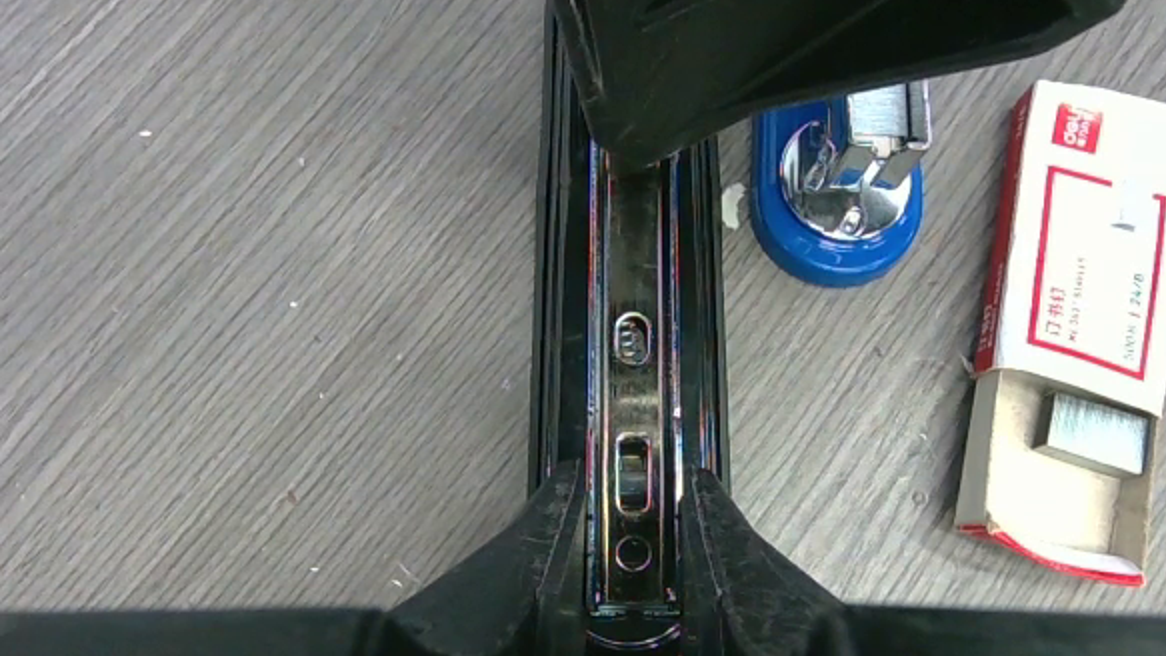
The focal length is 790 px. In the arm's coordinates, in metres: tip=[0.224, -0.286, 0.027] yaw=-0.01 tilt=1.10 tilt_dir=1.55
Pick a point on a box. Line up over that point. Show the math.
Box: pixel (1095, 219)
Where the gripper would land: (628, 480)
Offset right in the picture ≈ 0.097 m
Offset up in the picture ≈ 0.057 m
Picture right, in the arm's axes = (cos(yaw), sin(yaw)) = (cos(-0.01), sin(-0.01)) = (1.000, -0.010)
Picture up, in the arm's axes = (-sin(yaw), cos(yaw)) = (0.010, 1.000)
Move = offset right · picture right + offset up · picture up = 0.097 · (1.000, -0.010) + 0.057 · (0.010, 1.000) = (0.098, 0.056) m
Target = tip + move = (0.224, -0.286) + (0.098, 0.056) = (0.322, -0.230) m
Distance to move = √(0.098² + 0.056²) = 0.113 m
Already lined up (within 0.02 m)? 0.113 ≥ 0.02, so no
